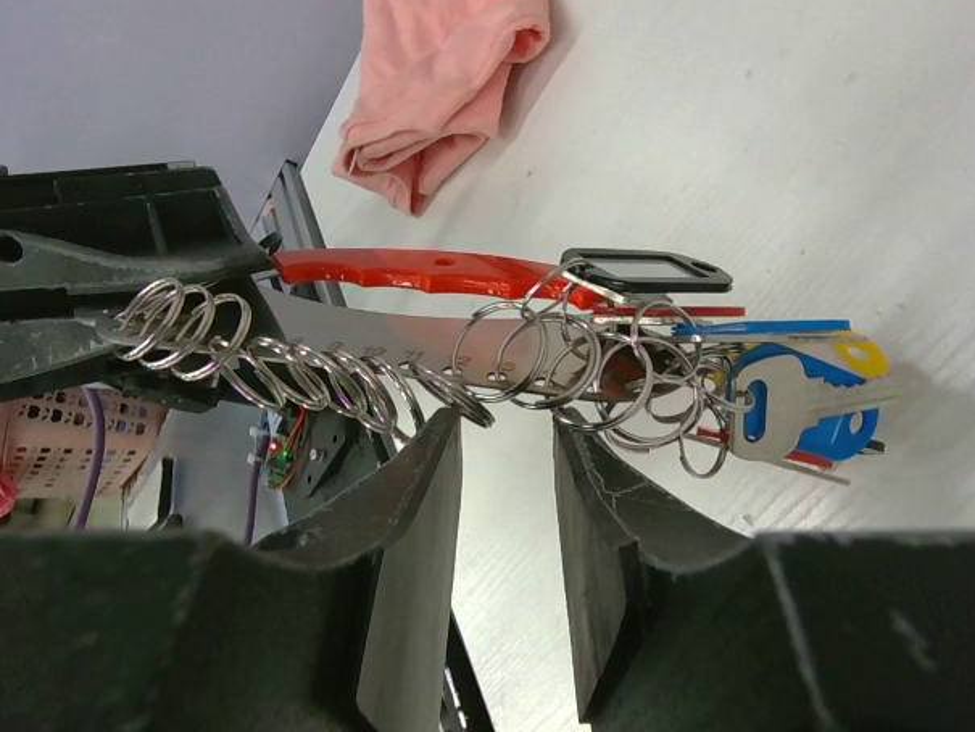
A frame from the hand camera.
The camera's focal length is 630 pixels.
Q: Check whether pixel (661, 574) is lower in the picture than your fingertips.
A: Yes.
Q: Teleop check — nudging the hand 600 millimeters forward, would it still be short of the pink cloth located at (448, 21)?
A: No.
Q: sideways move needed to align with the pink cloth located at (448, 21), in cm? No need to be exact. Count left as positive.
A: 4
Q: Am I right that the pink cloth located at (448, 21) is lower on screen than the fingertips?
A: No.
